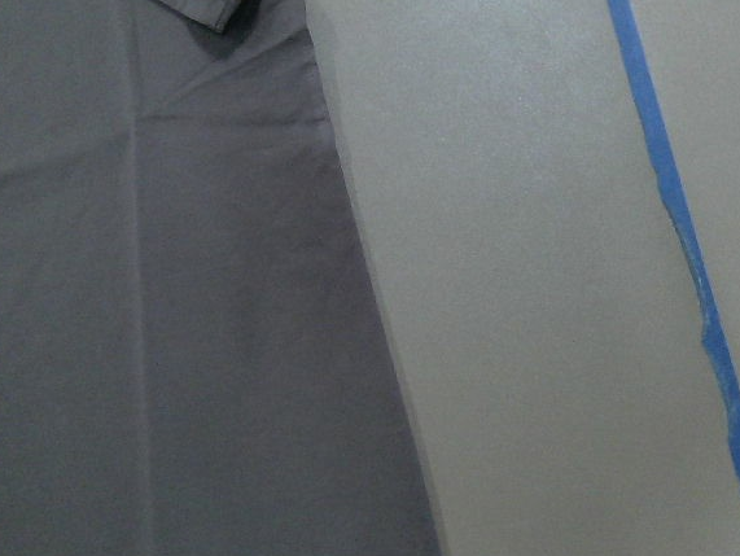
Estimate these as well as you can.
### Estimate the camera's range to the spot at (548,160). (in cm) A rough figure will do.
28 centimetres

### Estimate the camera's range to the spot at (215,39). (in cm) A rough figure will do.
33 centimetres

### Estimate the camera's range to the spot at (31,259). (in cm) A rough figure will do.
33 centimetres

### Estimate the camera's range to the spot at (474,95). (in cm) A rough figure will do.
30 centimetres

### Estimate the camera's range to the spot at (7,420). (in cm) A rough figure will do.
31 centimetres

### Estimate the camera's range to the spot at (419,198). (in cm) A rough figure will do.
29 centimetres

